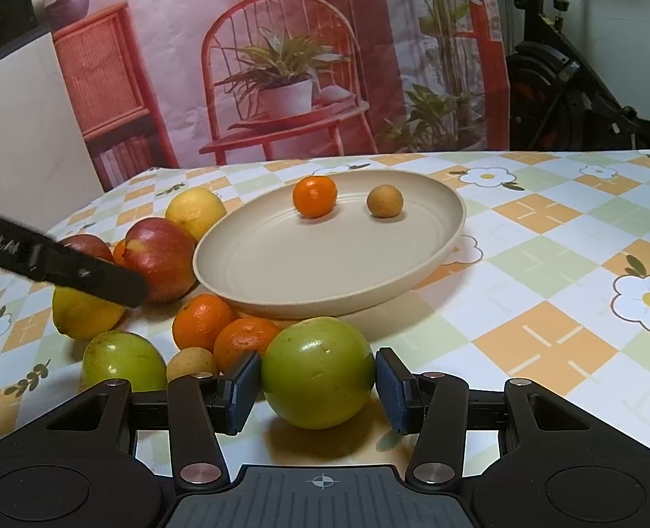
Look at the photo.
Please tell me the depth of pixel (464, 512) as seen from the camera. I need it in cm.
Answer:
4.8 cm
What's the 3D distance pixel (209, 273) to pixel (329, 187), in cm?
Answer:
12.7 cm
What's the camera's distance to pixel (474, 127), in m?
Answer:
1.138 m
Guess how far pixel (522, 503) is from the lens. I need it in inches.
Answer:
1.8 in
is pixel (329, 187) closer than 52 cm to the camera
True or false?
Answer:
true
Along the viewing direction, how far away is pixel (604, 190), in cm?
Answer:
29.2 cm
